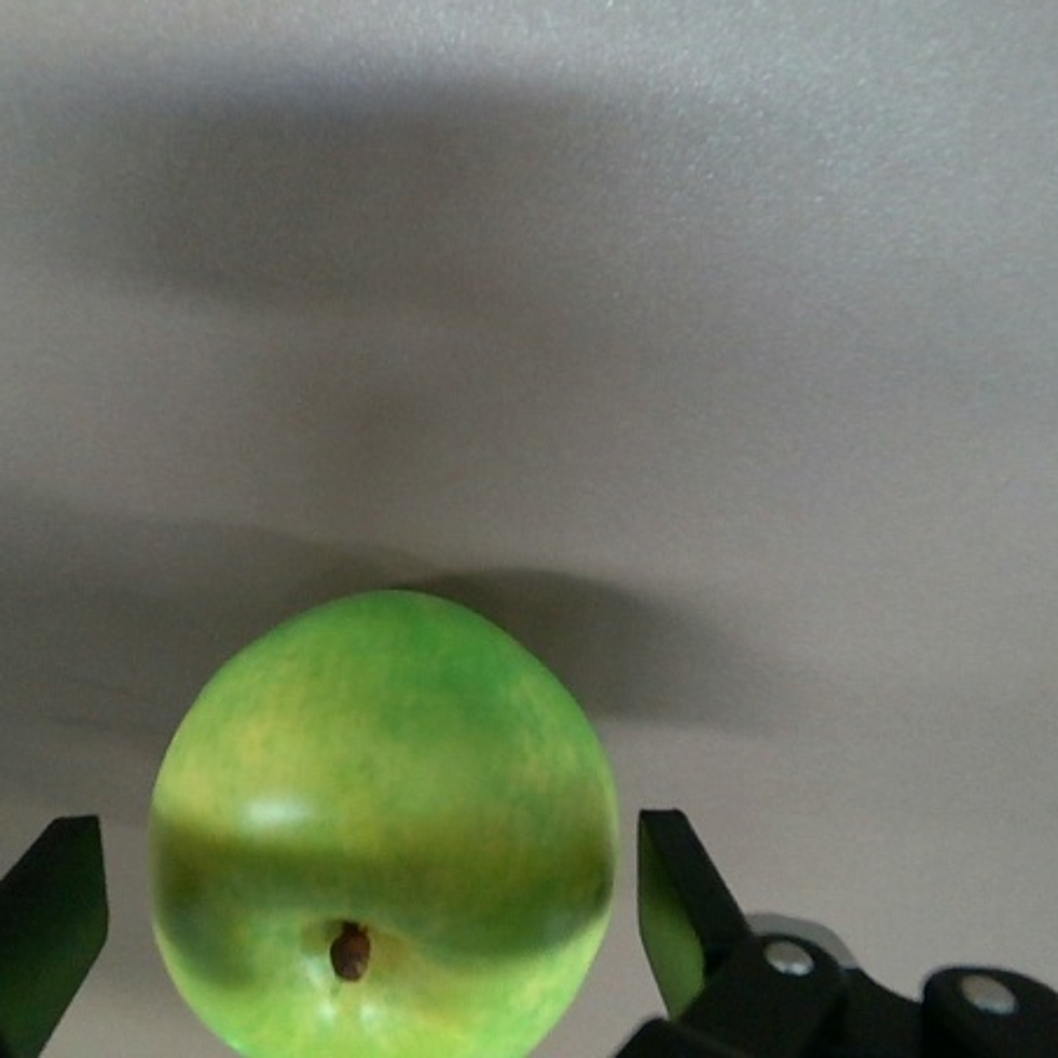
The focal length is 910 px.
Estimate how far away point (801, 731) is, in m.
0.196
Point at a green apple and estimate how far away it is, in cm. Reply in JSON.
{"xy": [387, 811], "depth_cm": 13.3}
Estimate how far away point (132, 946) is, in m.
0.234
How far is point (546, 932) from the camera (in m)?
0.137
